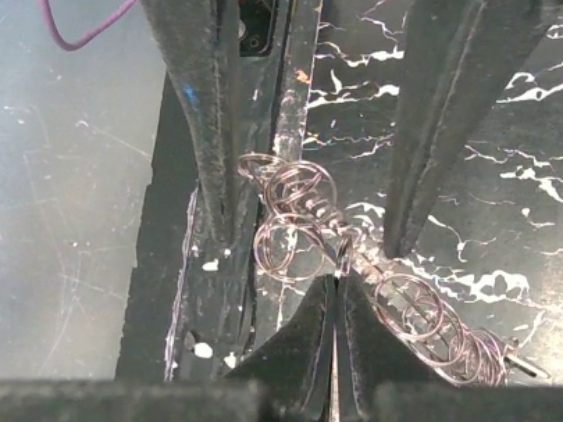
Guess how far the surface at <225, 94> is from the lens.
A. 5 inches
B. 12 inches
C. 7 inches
A. 5 inches
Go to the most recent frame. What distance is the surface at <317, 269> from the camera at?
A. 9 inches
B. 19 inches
B. 19 inches
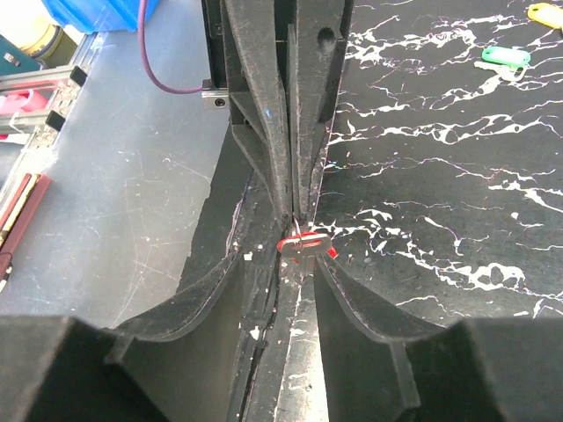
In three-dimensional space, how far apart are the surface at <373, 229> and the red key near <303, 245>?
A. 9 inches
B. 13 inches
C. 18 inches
A. 9 inches
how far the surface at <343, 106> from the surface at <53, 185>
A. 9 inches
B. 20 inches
B. 20 inches
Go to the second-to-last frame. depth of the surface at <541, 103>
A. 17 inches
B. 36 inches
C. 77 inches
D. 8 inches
A. 17 inches
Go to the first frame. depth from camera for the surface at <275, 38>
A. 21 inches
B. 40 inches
A. 21 inches
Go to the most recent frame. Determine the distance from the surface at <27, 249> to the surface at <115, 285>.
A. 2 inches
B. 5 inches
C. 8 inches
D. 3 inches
C. 8 inches
